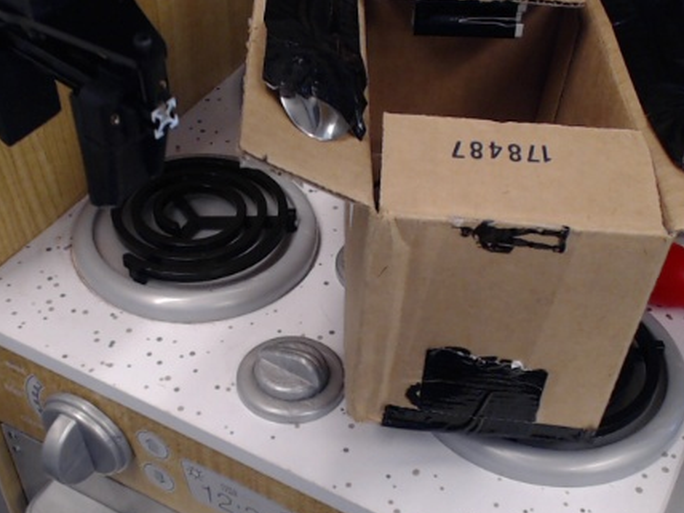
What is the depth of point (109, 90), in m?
0.283
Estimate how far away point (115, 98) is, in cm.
28.4
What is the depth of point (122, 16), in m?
0.281
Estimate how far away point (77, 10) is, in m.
0.283
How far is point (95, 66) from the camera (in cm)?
29.6
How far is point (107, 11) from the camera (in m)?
0.283
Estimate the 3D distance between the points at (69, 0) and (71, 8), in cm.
0.3
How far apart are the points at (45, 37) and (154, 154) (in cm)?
4.9
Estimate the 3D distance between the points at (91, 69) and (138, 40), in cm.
2.8
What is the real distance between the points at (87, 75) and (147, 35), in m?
0.029
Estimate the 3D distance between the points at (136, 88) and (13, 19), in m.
0.040
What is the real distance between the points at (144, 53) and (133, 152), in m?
0.052
